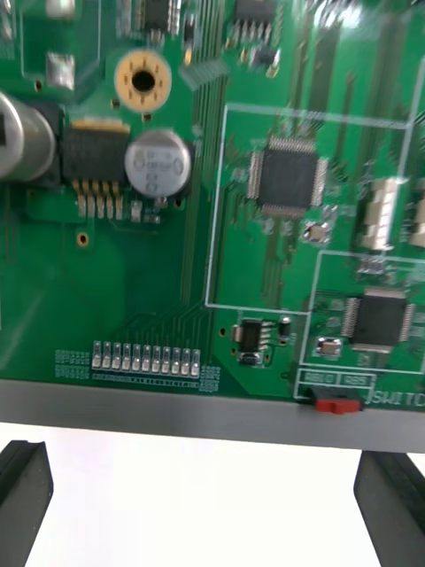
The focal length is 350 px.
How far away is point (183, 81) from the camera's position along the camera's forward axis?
0.059 metres

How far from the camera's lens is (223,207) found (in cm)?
6.4

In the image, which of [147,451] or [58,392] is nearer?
[58,392]

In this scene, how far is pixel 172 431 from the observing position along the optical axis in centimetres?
7.6

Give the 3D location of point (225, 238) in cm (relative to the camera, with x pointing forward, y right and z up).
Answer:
(6.5, 0.3, 0.9)

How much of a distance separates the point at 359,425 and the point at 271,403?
21mm

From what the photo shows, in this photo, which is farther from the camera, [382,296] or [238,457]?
[238,457]

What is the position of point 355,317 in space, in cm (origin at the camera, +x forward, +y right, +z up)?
(6.9, 2.9, -0.7)

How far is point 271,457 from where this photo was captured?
24.4cm

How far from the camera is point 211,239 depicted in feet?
0.214

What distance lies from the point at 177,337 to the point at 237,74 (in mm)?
49

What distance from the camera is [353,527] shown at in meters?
0.258

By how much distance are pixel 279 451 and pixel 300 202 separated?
0.225 meters

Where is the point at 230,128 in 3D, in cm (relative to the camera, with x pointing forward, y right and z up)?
(6.0, 0.4, 2.7)

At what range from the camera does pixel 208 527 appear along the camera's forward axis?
0.258m

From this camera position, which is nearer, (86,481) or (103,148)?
(103,148)

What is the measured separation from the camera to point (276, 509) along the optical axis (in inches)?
10.00

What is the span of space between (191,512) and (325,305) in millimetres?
251

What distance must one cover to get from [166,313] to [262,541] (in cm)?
27.4

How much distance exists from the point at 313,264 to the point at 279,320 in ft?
0.042

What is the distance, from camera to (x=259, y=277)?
6.7 cm
